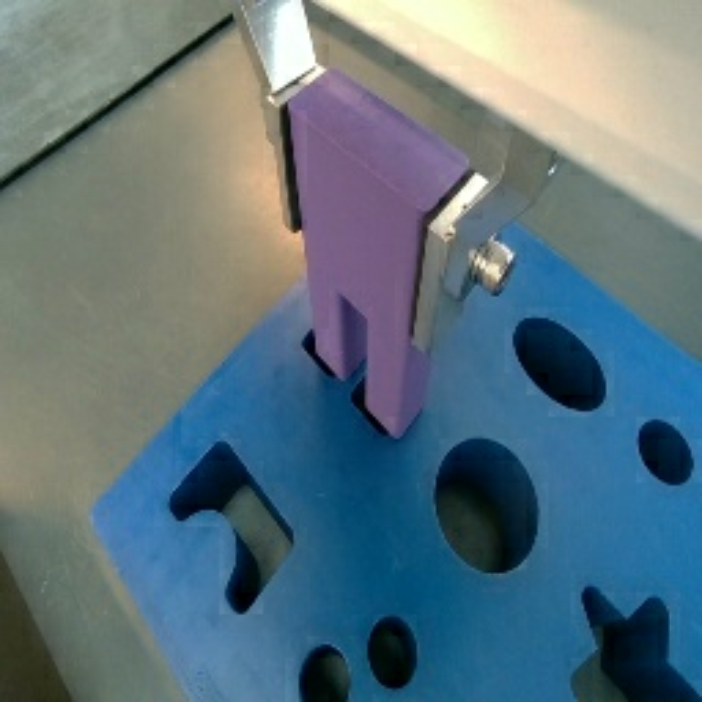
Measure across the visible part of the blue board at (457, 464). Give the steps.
Physical size ≈ 24.4 cm
Endpoints: (132, 464), (692, 464)
Size in the image = 692 - 132 = 560 px
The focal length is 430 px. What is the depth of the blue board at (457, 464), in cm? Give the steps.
Depth = focal length × physical size / size in the image = 430 × 24.4 / 560 = 18.7 cm
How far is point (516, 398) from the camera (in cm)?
19.5
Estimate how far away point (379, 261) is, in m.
0.124
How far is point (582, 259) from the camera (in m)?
0.288
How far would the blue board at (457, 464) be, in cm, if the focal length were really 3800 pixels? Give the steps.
Depth = focal length × physical size / size in the image = 3800 × 24.4 / 560 = 165.6 cm
